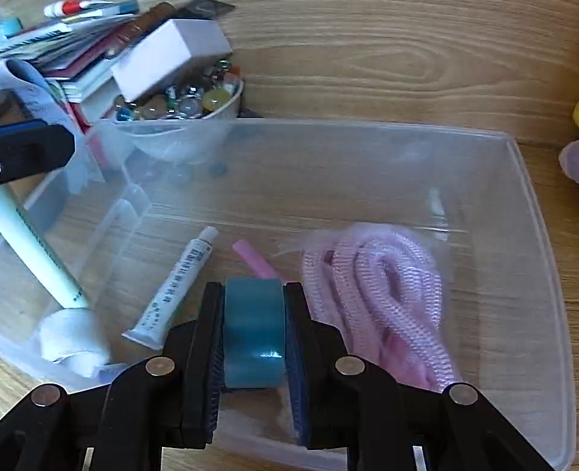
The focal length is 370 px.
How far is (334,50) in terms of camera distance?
0.892 feet

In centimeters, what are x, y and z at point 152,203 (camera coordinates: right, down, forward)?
(-10.4, -2.4, 26.9)

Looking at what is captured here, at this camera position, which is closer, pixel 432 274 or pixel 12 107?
pixel 432 274

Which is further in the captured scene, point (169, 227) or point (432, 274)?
point (169, 227)

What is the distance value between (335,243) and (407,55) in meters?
0.17

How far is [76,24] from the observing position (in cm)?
20.4

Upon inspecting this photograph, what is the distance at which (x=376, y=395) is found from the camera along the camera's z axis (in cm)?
6.8

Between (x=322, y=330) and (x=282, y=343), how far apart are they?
16mm

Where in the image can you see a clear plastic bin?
(538, 226)

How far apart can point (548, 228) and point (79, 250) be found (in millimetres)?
322

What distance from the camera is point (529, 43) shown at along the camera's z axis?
0.699 feet

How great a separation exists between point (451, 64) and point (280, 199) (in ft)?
0.57

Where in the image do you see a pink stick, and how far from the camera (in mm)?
(253, 256), 211 mm

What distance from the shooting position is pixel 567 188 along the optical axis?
234 mm

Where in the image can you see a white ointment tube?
(174, 286)

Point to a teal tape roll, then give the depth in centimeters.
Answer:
[254,332], 10.3 centimeters

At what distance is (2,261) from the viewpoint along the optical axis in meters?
0.15

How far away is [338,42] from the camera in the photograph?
0.870 ft

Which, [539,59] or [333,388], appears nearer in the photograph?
[333,388]

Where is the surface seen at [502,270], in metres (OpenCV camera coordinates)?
(0.113, 0.020, 0.173)

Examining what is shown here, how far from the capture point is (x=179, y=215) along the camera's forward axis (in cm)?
26.0

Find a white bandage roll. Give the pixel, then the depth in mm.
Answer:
[72, 338], 156 mm
